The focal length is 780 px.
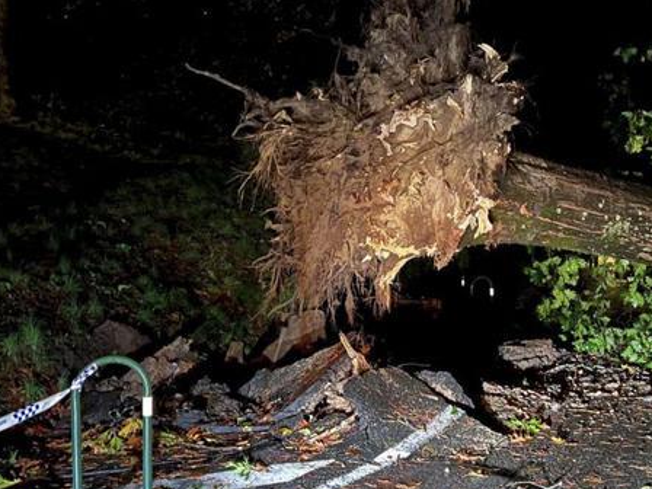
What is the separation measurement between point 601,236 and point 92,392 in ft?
16.4

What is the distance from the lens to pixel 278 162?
6.93 meters

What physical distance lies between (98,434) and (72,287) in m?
3.22

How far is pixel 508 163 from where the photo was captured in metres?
6.98

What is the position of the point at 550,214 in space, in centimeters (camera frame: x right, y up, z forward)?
(207, 28, 706)

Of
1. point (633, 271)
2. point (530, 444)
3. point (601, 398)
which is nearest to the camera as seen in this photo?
point (530, 444)

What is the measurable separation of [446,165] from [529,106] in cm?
855

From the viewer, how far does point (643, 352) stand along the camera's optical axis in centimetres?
845

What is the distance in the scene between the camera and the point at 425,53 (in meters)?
6.60

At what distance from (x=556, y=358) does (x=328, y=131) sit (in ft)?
12.6

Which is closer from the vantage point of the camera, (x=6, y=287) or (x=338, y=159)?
(x=338, y=159)

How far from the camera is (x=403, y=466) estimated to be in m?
5.63

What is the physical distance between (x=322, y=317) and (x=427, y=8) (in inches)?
131

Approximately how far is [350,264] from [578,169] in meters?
2.47

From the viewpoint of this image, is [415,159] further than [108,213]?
No

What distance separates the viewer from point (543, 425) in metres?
6.47

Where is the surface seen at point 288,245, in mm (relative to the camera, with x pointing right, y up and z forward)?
(-346, -5, 7452)

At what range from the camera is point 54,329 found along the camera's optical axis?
28.8 ft

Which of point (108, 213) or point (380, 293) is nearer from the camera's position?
point (380, 293)

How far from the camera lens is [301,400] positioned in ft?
22.6

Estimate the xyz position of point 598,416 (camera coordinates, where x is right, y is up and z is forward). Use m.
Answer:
(2.39, -1.51, 6.70)

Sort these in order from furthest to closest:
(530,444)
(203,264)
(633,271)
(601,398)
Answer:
1. (203,264)
2. (633,271)
3. (601,398)
4. (530,444)

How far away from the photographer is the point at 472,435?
6.08 metres
